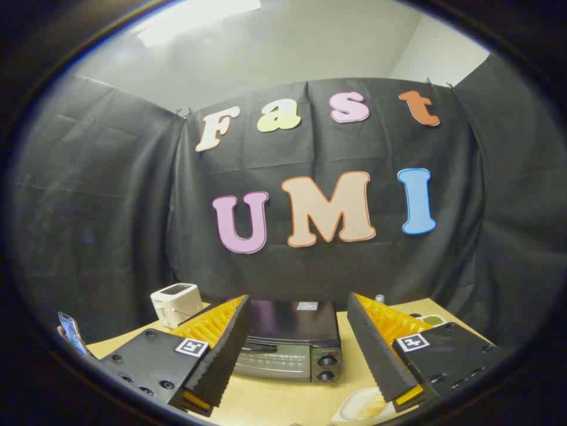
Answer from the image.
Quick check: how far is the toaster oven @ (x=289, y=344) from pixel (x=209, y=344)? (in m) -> 0.27
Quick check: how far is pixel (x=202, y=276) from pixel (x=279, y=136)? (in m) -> 0.86
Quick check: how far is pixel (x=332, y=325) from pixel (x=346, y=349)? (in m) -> 0.24
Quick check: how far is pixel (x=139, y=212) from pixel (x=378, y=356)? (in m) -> 1.11
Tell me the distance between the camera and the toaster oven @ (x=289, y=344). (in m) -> 0.26
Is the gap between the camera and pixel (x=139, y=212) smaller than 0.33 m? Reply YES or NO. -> NO
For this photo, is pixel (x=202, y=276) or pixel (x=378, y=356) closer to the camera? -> pixel (x=378, y=356)
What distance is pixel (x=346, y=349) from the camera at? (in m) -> 0.41
